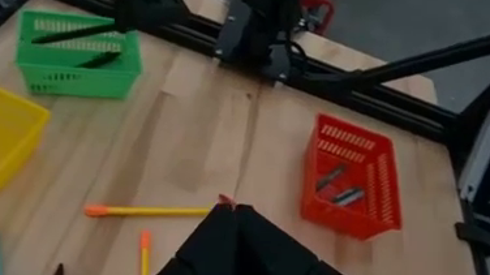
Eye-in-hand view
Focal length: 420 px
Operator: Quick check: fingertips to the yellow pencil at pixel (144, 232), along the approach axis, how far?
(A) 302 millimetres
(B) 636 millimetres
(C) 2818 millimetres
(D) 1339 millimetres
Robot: A
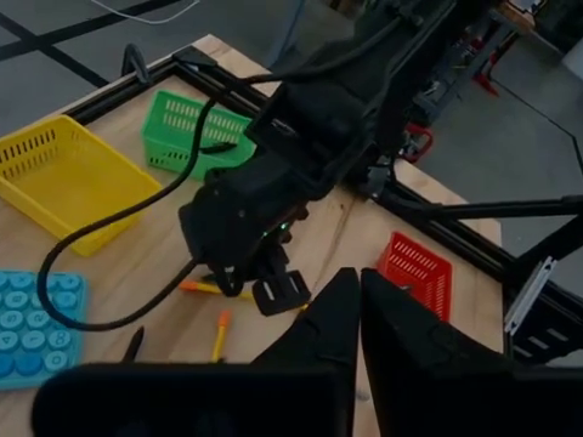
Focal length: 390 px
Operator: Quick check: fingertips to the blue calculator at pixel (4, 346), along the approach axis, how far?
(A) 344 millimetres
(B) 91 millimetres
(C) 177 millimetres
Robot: C
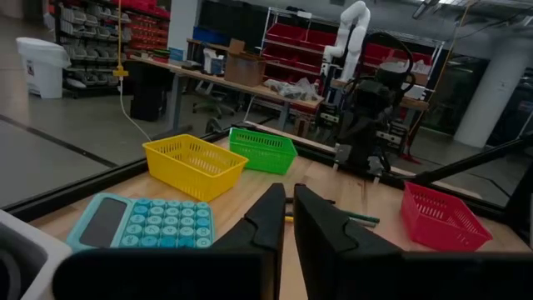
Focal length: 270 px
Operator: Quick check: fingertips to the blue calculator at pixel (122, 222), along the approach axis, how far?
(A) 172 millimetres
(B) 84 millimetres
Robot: A
